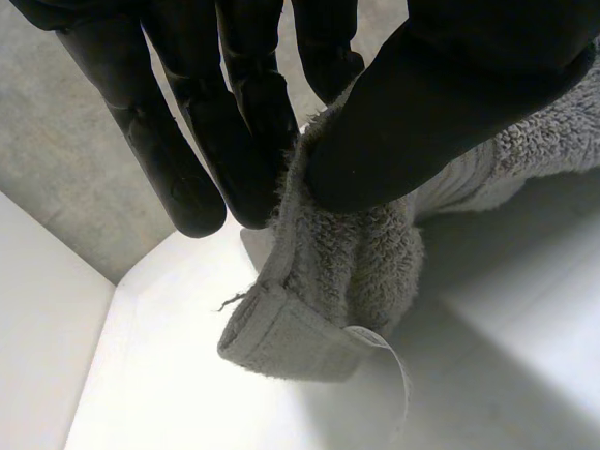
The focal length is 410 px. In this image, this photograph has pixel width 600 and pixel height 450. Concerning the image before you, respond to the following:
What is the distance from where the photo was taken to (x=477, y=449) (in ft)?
0.489

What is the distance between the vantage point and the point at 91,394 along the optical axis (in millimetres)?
416

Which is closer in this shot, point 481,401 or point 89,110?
point 481,401

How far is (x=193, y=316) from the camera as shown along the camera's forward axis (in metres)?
0.390

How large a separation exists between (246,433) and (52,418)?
0.265m

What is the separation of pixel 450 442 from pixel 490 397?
0.079 ft

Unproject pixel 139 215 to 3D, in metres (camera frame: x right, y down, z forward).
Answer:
(-0.259, -0.015, 0.659)

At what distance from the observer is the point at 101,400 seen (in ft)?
1.274

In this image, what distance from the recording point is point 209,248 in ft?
1.660

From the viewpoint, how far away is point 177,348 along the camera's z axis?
1.195 ft

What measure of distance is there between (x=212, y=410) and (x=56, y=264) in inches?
16.93

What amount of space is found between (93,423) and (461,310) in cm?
34.4

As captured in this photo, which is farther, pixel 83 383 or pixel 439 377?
pixel 83 383

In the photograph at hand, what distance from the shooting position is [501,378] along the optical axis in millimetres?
162

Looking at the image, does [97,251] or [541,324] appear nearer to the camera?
[541,324]

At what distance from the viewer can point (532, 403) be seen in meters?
0.149

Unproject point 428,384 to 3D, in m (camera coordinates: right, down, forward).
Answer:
(0.058, 0.072, 0.180)

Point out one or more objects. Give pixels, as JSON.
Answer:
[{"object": "small white label", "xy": [368, 336]}]
